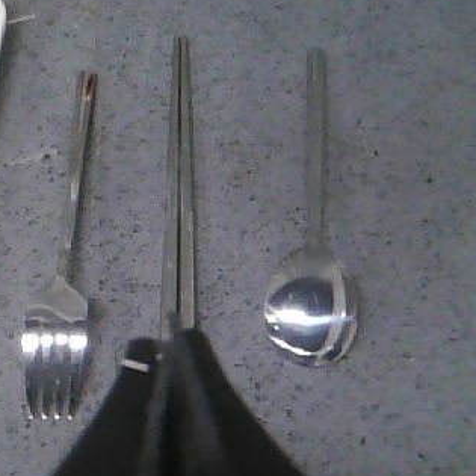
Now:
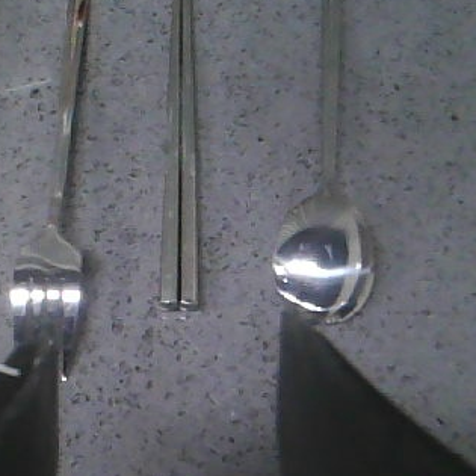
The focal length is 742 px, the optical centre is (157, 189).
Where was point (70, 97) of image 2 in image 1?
[78, 161]
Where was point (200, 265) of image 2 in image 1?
[197, 312]
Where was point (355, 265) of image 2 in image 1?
[340, 313]
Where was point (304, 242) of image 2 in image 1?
[293, 292]
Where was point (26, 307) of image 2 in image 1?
[36, 352]
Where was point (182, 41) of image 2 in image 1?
[180, 112]
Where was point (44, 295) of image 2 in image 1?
[53, 340]
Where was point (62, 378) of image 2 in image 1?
[69, 416]
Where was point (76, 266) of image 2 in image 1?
[82, 316]
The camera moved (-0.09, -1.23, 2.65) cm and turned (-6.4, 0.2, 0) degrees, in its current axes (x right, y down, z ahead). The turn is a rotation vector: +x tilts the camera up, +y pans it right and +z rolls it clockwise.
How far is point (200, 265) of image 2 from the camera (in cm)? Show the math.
In image 1: (197, 312)
Lens distortion: small
Without the rotation = (197, 312) rotated by (6.4, -0.2, 0) degrees = (194, 228)
Disparity in y = 228 - 265 = -37 px
Pixels from centre = 228 - 189 = 39 px
Depth = (focal length * move down - pixels from centre * move ahead) / disparity = (742 * (-1.23) - 39 * 2.65) / (-37) = (-912.66 - 103.35) / (-37) = -1016.01 / (-37) = 27.5 cm
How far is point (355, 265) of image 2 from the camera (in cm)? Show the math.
In image 1: (340, 313)
Lens distortion: small
Without the rotation = (340, 313) rotated by (6.4, -0.2, 0) degrees = (335, 229)
Disparity in y = 229 - 265 = -36 px
Pixels from centre = 229 - 189 = 40 px
Depth = (focal length * move down - pixels from centre * move ahead) / disparity = (742 * (-1.23) - 40 * 2.65) / (-36) = (-912.66 - 106) / (-36) = -1018.66 / (-36) = 28.3 cm
